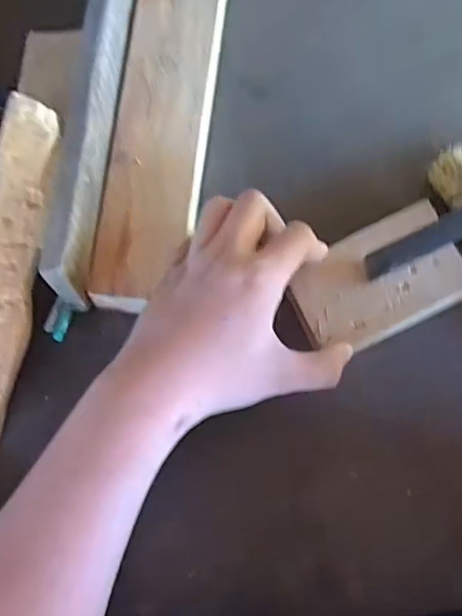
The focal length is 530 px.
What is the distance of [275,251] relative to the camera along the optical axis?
315 millimetres

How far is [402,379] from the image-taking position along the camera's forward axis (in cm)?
33.1

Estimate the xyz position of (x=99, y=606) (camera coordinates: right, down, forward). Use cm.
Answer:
(-7.4, 16.7, 26.7)

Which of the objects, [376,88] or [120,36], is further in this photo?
[376,88]

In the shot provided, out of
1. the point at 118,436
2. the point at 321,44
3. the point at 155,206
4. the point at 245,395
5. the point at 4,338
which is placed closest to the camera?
the point at 118,436

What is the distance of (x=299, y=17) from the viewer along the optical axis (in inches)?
18.51

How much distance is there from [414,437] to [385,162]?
0.694 feet

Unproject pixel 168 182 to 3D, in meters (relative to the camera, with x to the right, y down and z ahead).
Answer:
(-0.040, -0.076, 0.382)

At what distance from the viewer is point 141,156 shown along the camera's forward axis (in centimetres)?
39.0

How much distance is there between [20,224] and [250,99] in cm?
20.3

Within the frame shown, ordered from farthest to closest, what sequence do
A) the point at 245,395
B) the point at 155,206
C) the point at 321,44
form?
the point at 321,44
the point at 155,206
the point at 245,395

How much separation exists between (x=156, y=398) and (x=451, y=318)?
19.8 cm

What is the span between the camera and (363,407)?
33.0 centimetres

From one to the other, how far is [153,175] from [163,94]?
6.2 centimetres

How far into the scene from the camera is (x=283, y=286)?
1.013ft

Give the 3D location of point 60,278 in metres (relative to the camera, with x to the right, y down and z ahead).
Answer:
(-0.100, -0.013, 0.329)

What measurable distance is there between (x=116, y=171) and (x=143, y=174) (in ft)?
0.063

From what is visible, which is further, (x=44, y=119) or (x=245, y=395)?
(x=44, y=119)

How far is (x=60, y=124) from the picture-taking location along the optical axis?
36.6cm

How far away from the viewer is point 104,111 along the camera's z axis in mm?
388

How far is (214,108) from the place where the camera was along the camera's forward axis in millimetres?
438

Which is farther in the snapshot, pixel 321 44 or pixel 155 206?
pixel 321 44

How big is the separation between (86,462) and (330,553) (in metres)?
0.158
